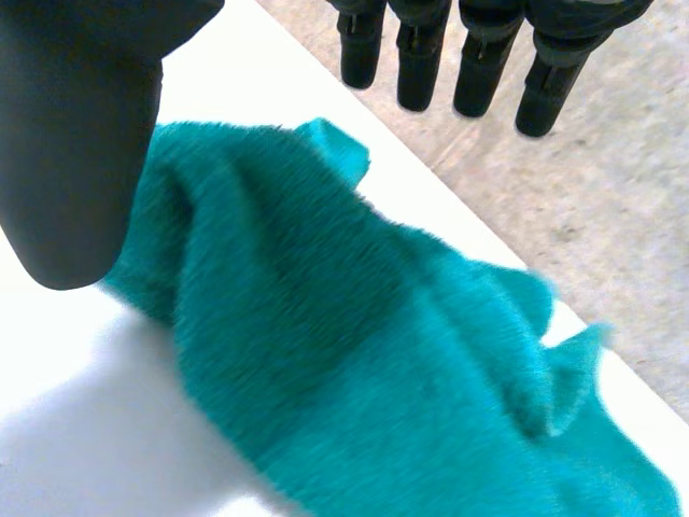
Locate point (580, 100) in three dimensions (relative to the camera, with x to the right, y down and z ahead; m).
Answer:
(0.316, -0.203, 0.553)

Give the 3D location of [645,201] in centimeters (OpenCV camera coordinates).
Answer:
(38.5, -6.7, 53.1)

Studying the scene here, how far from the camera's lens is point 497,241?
2.004 ft

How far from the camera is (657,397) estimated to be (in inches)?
21.32

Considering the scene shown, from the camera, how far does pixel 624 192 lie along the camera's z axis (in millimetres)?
542

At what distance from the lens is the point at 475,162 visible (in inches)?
25.03

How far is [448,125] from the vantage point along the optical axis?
0.65 meters

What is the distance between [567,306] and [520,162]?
0.705ft

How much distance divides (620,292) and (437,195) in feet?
0.90

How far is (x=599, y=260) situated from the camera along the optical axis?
567 mm

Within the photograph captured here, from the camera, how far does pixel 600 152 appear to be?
55.0cm

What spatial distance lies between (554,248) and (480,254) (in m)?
0.15

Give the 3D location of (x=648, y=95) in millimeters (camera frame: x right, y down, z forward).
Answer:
(378, -196, 515)

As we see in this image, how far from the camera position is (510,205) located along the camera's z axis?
0.62 metres

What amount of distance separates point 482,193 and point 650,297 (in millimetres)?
256

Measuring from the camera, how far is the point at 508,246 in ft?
2.06

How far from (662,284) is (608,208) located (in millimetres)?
116

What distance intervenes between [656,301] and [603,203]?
14.2 cm
